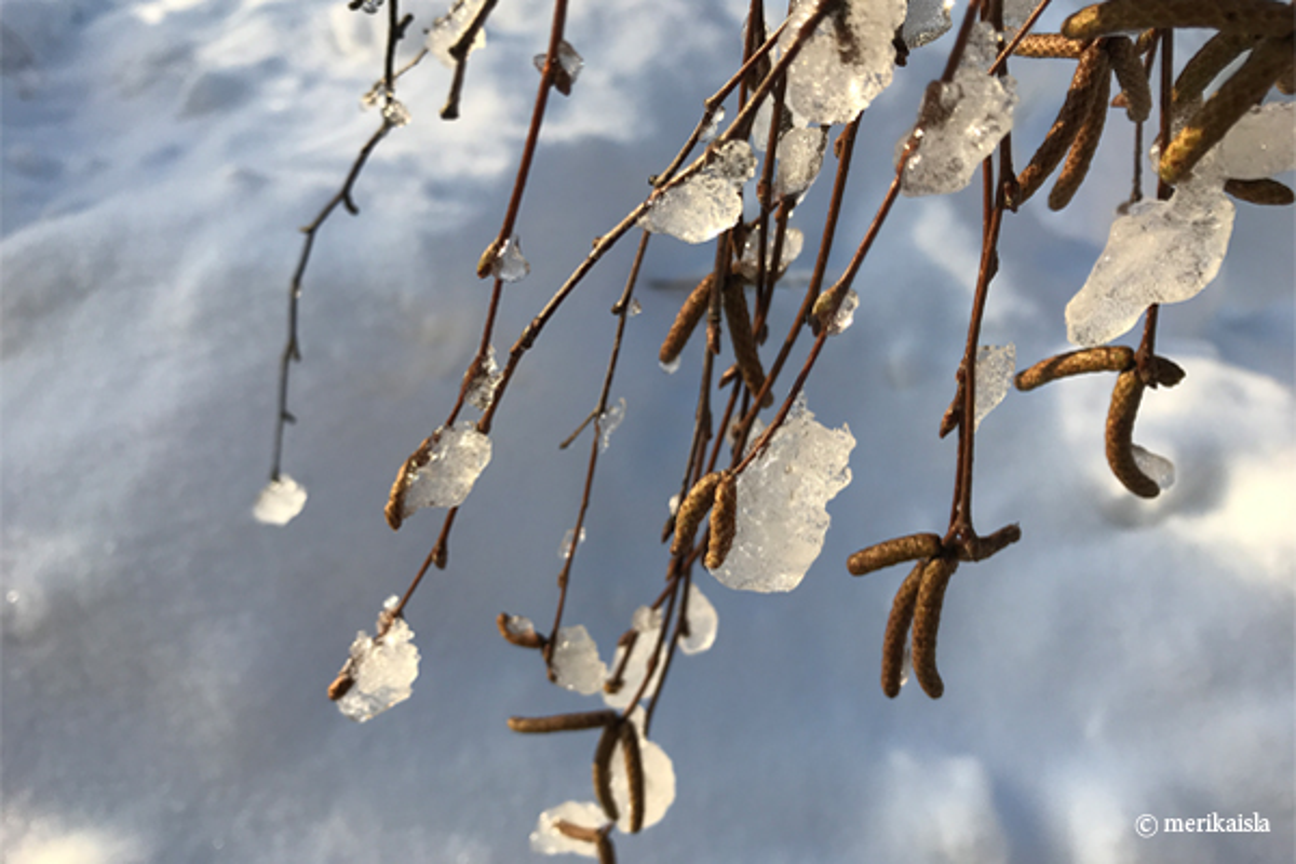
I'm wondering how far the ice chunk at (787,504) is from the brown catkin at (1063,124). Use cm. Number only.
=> 7.5
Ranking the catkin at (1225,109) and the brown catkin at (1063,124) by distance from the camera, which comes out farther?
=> brown catkin
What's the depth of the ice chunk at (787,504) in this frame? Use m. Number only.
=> 0.174
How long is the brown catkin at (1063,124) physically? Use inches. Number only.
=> 1.1
